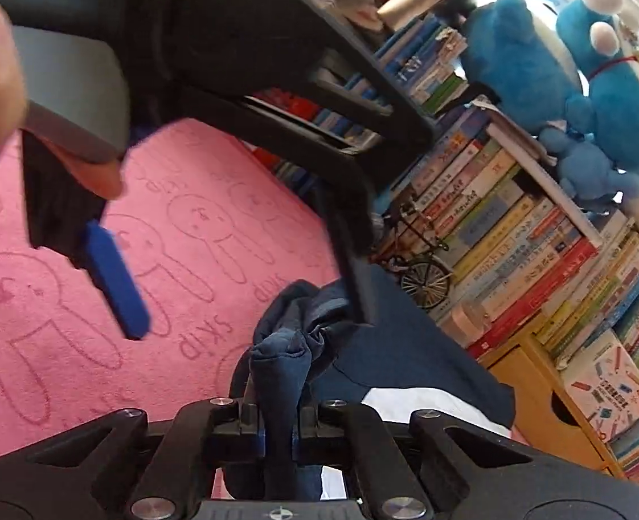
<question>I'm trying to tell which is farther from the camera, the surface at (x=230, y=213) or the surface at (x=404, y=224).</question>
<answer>the surface at (x=404, y=224)</answer>
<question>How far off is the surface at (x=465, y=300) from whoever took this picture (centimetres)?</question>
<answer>52.8 centimeters</answer>
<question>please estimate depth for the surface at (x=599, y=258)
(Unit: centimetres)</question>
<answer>48.1 centimeters</answer>
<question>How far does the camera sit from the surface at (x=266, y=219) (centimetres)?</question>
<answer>45.0 centimeters</answer>
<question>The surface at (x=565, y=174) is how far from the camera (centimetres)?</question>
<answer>46.2 centimeters</answer>
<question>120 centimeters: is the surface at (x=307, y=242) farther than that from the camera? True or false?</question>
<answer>false</answer>
